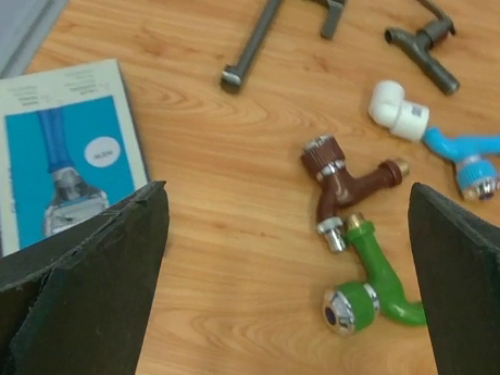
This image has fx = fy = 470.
[request] If the photo were flipped vertically, which side would the white elbow fitting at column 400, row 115 be on, right or left?
[reply] right
[request] Trimming one side off the image so that the white elbow fitting stays in, which side goes, the right or left?
[reply] left
[request] Does the brown faucet at column 346, row 189 lie within pixel columns 0 to width / 2?
[reply] no
[request] For the brown faucet at column 346, row 189 to be deleted by the crop, which half of the frame should be trimmed off, right or left?
[reply] right
[request] Which direction, right or left, do you sweep the green faucet at column 355, row 300 to get it closer to the gripper, as the camera sees it?
[reply] left
